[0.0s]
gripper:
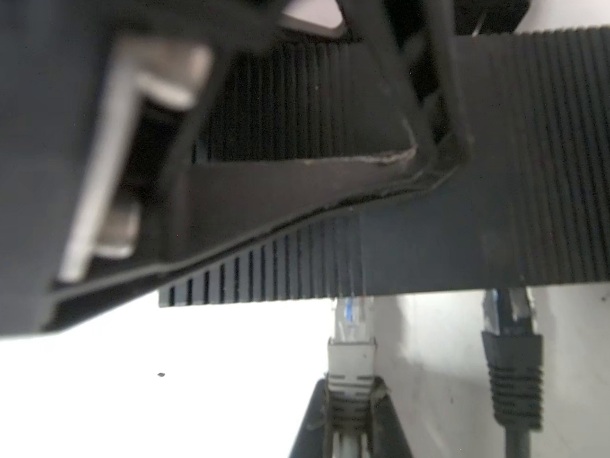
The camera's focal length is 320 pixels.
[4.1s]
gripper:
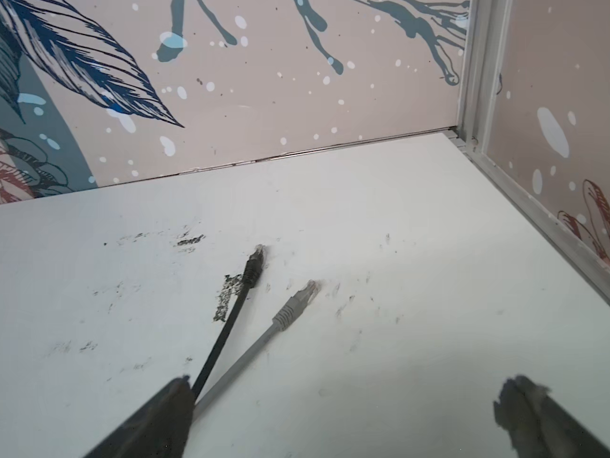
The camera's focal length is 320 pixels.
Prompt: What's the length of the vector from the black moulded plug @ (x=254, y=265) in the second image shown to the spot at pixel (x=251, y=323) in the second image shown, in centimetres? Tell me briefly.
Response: Close to 4.9 centimeters.

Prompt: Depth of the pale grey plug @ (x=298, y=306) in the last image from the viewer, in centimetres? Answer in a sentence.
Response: I'd say 25.4 centimeters.

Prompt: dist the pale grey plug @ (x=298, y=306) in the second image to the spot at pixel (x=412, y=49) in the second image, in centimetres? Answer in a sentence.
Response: My estimate is 36.7 centimeters.

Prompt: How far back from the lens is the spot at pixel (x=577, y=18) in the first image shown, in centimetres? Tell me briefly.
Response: Somewhere near 9.7 centimeters.

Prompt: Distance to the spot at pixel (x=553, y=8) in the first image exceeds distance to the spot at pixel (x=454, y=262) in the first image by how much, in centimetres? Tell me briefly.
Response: Roughly 2.6 centimeters farther from the camera.

